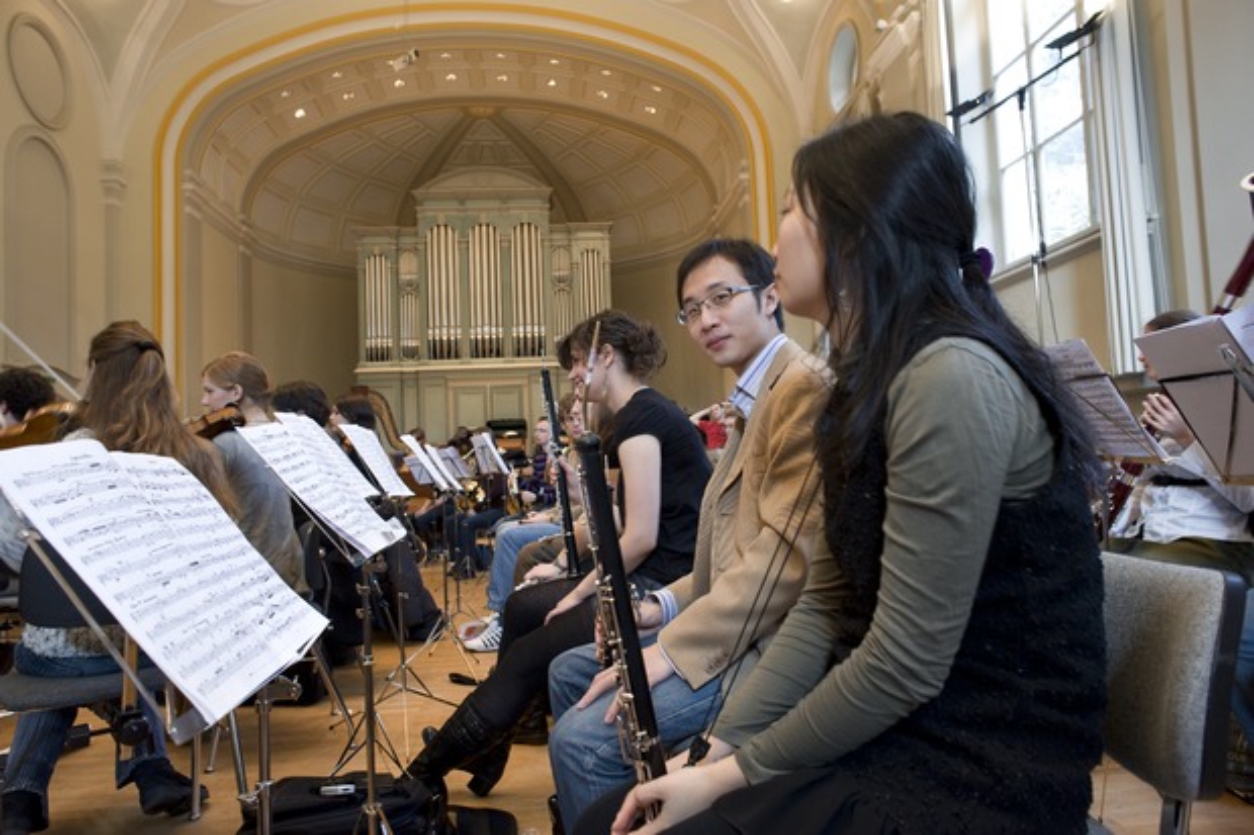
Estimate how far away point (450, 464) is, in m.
6.95
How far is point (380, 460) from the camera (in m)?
3.30
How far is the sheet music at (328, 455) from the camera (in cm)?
228.9
